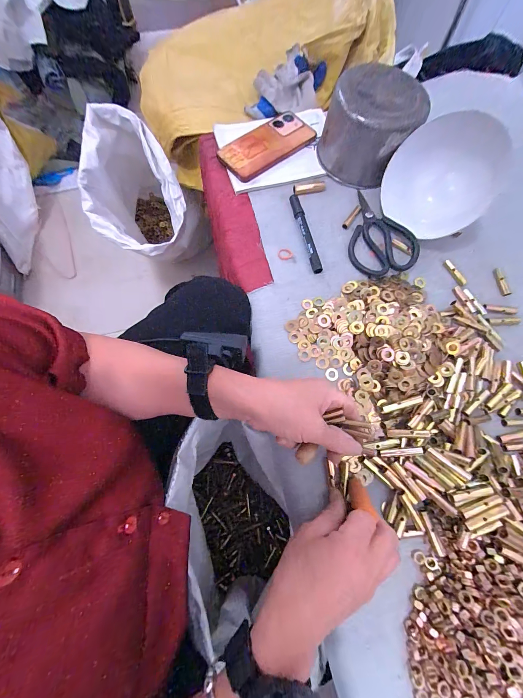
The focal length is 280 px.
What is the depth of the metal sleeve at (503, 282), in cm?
40.7
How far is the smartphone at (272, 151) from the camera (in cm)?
46.9
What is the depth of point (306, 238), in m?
0.412
